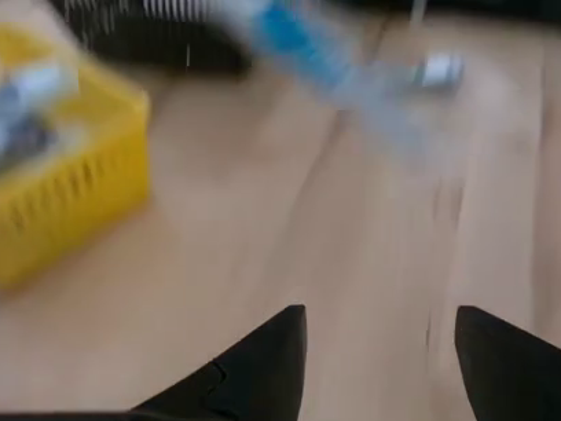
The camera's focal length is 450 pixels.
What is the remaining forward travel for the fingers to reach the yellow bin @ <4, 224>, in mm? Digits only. 85
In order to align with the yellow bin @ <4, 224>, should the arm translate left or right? left
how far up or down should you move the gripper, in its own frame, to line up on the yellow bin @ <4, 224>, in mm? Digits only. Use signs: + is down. -2
